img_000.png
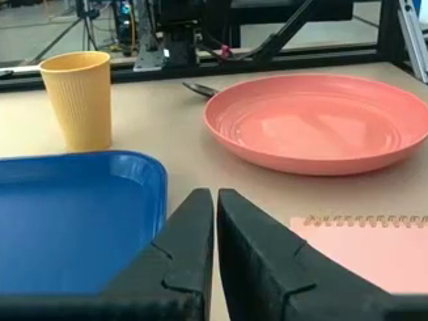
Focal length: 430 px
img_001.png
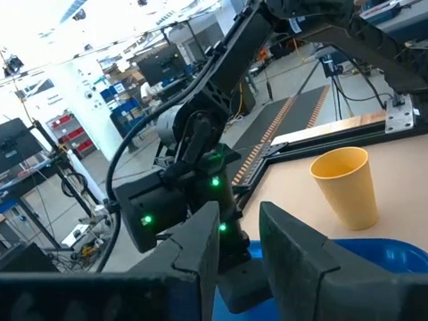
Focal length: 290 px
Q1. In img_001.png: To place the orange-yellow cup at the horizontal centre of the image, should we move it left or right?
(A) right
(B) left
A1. B

